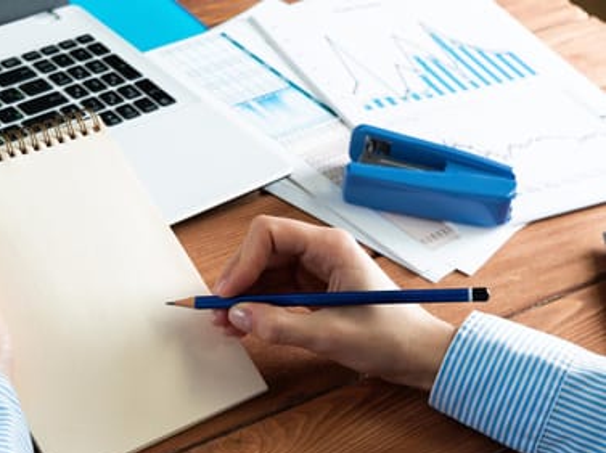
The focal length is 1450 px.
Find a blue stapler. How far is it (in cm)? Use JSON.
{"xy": [426, 179], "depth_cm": 88.2}
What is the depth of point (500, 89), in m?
1.000
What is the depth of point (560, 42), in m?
1.064
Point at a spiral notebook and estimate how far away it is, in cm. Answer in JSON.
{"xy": [82, 291], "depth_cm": 78.9}
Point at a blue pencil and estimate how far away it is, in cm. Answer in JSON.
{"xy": [341, 297], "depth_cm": 76.9}
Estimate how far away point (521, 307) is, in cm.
84.2
